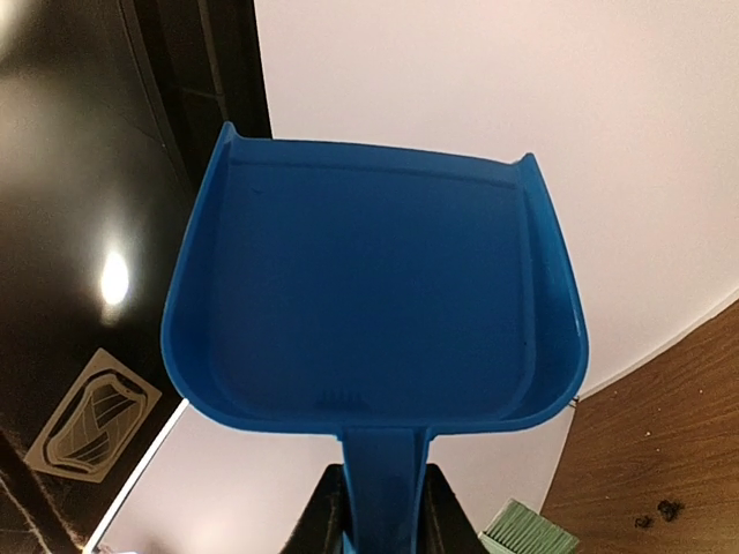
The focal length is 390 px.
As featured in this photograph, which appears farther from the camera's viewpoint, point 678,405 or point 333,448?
point 333,448

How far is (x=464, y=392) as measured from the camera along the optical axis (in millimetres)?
115

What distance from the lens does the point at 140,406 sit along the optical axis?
2.185 m

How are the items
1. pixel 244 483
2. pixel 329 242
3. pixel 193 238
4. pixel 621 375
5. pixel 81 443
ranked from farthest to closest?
pixel 81 443 → pixel 244 483 → pixel 621 375 → pixel 329 242 → pixel 193 238

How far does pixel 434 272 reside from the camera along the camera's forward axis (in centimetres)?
13.0

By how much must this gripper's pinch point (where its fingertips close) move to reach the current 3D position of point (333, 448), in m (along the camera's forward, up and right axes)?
(0.818, -0.379, -0.107)

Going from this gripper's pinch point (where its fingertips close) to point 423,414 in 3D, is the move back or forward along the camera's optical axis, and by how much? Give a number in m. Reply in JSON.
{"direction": "forward", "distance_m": 0.019}

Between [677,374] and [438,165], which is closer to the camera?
[438,165]

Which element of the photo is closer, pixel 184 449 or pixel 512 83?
pixel 512 83

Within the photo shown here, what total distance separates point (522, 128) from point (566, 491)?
763 millimetres

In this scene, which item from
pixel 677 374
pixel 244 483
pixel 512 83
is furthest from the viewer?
pixel 244 483

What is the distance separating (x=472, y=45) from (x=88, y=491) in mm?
2955

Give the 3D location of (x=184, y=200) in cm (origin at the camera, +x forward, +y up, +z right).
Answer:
(222.7, 46.7, -119.6)

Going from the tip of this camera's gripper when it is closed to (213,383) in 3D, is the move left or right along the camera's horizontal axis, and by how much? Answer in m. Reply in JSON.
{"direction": "left", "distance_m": 0.050}

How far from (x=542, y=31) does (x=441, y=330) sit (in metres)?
0.458

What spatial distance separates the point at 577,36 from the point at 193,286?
0.495 meters

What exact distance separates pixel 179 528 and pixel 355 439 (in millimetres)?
1012

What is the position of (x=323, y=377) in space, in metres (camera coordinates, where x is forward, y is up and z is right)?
(0.115, -0.031, -0.015)

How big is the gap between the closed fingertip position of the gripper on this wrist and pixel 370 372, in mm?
35

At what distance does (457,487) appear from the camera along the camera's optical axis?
860mm

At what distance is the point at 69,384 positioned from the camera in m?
1.704

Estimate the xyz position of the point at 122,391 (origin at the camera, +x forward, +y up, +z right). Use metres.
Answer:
(2.046, -0.740, -1.594)

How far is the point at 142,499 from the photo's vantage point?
0.771m

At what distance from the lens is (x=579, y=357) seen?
98 mm

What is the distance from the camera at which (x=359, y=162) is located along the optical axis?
0.142 meters

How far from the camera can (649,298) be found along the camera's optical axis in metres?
0.590

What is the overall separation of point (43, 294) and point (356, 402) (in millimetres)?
2173
